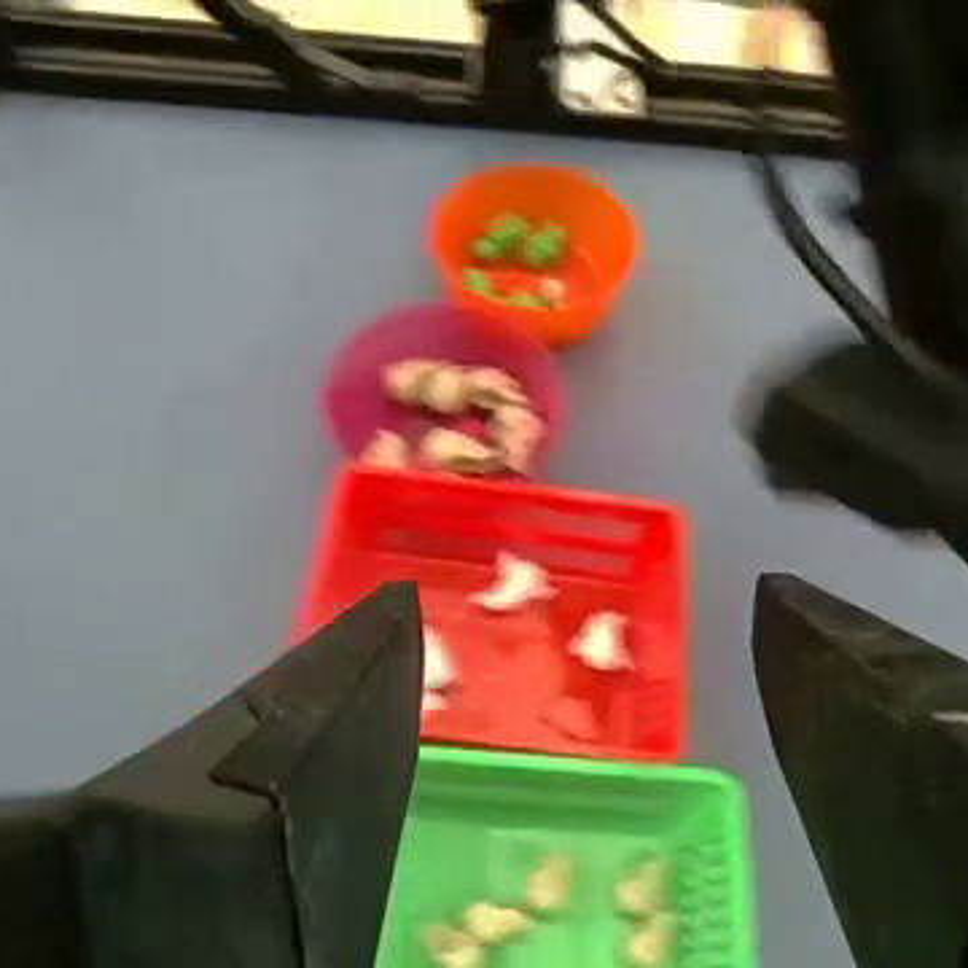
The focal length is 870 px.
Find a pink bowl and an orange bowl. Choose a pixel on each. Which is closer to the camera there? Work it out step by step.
Pink bowl: at (447, 334), depth ≈ 45.8 cm
Orange bowl: at (544, 192), depth ≈ 51.8 cm
Comparison: 45.8 < 51.8
Closer to the camera: pink bowl
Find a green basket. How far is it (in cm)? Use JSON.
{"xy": [509, 808], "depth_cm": 34.5}
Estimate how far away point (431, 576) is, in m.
0.411
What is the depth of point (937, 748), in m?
0.068
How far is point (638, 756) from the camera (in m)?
0.336
